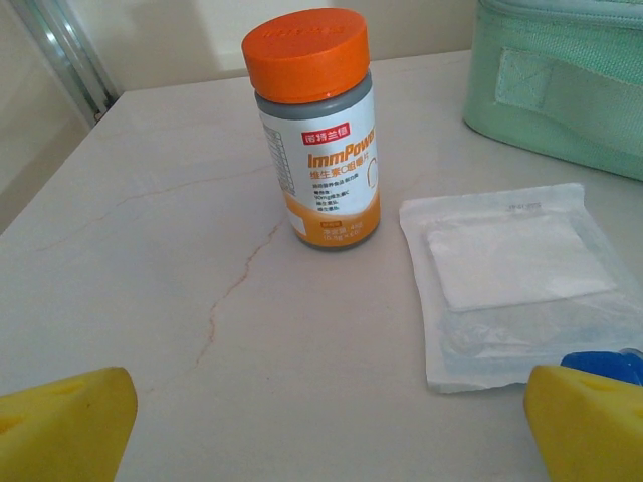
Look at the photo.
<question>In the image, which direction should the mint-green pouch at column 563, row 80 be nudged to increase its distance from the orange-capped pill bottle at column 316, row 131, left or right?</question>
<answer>Right.</answer>
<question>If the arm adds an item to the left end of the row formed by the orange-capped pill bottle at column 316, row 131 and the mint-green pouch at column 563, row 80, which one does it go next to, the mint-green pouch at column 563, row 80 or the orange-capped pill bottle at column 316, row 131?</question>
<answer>The orange-capped pill bottle.</answer>
